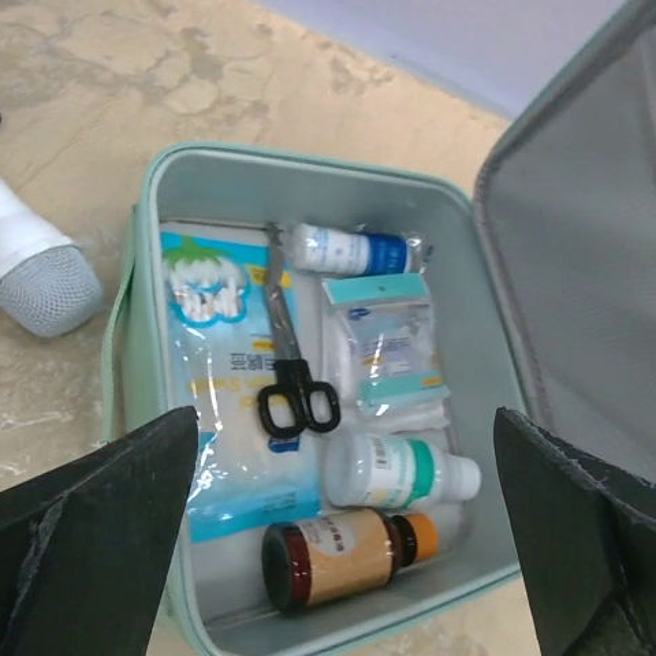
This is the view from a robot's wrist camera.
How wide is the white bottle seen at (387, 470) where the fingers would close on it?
4.3 cm.
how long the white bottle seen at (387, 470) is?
10.3 cm.
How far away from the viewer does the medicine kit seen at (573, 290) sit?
29.5 cm.
